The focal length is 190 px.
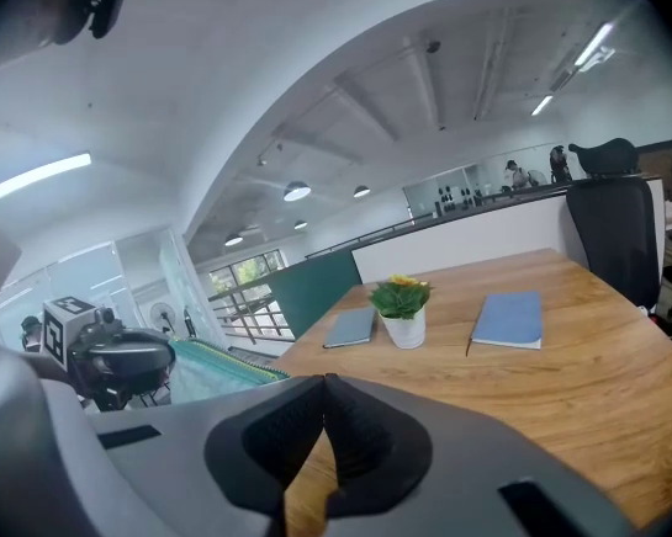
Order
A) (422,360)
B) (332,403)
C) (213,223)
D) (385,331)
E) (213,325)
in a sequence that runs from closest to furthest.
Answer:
(332,403) → (422,360) → (385,331) → (213,325) → (213,223)

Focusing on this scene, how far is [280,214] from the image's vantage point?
17.911ft

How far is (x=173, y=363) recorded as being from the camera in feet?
0.499

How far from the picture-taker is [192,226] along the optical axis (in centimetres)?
235.0

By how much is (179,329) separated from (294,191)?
3.625m

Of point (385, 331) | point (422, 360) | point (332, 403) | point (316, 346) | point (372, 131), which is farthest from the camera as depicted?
point (372, 131)

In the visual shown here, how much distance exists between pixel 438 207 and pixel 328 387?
6.052 m

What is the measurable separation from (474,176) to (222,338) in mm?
6723

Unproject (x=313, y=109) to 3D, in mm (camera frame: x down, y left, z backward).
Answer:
(-2787, 349, -2706)

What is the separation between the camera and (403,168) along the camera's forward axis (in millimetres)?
4777

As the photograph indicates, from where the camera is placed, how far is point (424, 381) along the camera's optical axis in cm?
29.8

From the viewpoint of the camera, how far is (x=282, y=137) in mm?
3145

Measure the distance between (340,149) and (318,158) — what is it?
0.618 metres

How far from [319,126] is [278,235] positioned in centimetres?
328.1

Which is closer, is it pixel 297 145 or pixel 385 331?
pixel 385 331

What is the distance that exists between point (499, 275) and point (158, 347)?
866 millimetres

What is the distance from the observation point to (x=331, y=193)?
18.071 ft

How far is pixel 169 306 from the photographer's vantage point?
2.950 metres

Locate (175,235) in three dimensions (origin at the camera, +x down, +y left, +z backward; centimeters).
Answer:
(-55.5, 249.3, -234.0)

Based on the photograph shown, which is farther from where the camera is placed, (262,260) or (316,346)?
(262,260)

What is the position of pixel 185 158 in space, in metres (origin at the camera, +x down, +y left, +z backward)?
(-1.512, 1.964, -1.864)

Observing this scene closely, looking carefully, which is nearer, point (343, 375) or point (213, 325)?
point (343, 375)

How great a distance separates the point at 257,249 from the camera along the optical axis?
5172 mm
